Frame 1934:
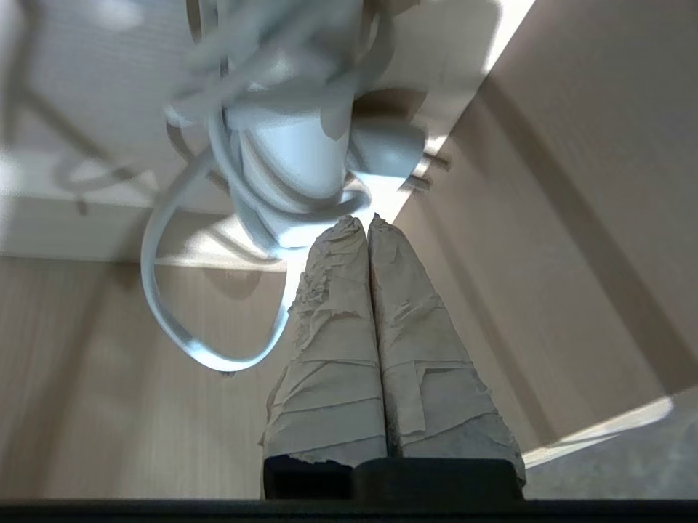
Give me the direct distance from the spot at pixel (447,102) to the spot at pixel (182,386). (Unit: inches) 6.0 inches
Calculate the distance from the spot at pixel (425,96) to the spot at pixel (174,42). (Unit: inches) 3.4 inches
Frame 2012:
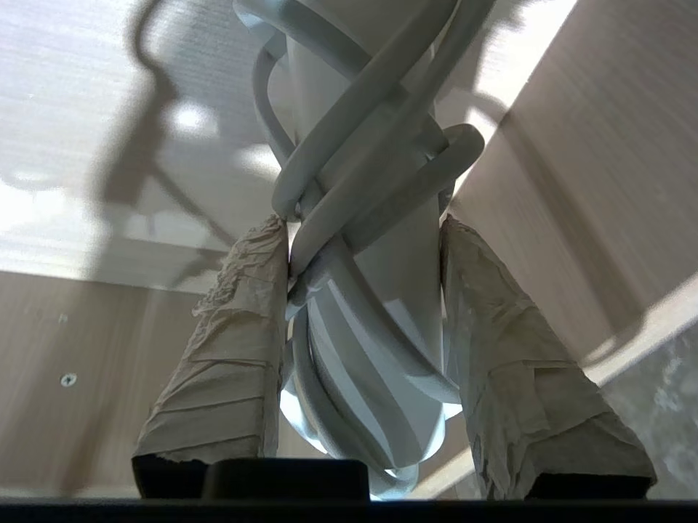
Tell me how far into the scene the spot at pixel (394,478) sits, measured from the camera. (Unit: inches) 5.5 inches
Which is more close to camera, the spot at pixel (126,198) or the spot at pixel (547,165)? The spot at pixel (547,165)
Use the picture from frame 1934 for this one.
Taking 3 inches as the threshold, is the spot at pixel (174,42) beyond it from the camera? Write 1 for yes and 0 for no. 1
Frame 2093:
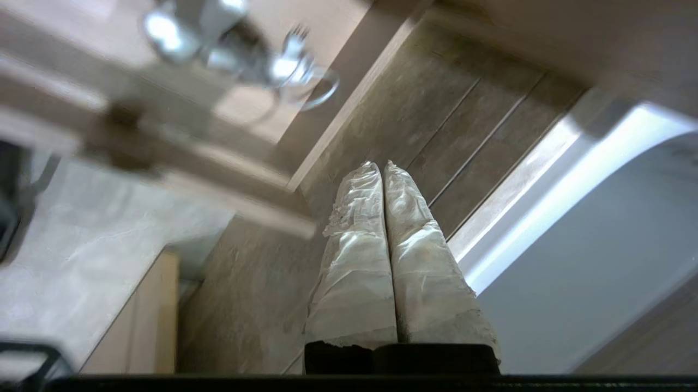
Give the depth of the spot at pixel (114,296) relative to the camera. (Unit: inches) 39.2 inches
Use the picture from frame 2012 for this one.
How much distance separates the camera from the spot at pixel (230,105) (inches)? 8.0 inches
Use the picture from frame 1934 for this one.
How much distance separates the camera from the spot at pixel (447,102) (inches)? 6.9 inches
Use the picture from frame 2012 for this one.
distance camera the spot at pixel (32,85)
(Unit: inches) 7.1 inches
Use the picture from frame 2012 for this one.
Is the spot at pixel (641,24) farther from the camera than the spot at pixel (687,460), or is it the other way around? The spot at pixel (687,460)
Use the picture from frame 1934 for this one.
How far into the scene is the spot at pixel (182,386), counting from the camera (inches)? 7.5 inches
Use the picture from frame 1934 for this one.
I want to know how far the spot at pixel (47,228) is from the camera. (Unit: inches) 7.6 inches
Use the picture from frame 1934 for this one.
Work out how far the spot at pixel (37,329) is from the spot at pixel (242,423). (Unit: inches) 3.6 inches
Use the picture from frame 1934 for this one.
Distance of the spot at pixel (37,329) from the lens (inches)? 7.2 inches
